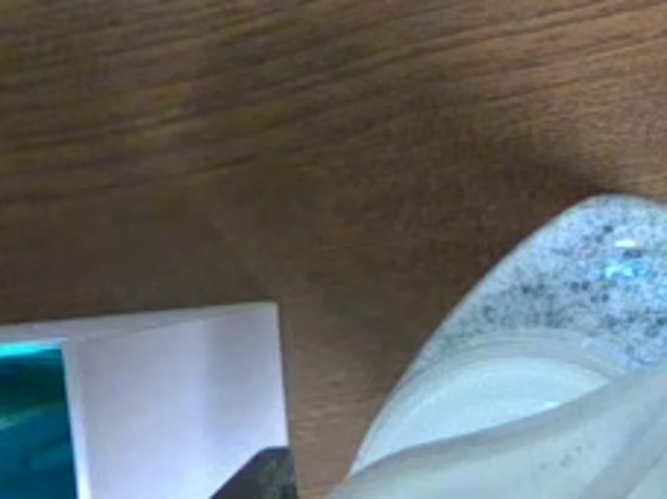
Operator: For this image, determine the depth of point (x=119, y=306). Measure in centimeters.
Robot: 26 cm
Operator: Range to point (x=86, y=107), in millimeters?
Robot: 262 mm
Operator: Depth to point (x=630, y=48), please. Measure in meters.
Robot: 0.22 m
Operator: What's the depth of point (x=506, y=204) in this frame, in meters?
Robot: 0.23 m
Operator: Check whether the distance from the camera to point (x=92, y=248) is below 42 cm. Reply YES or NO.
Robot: YES
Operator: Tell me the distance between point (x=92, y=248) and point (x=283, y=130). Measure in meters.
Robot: 0.06 m
